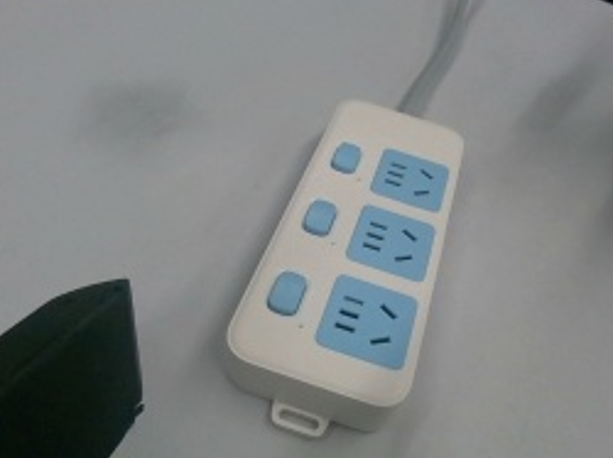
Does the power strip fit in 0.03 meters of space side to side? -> No.
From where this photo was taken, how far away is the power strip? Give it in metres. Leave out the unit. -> 0.221
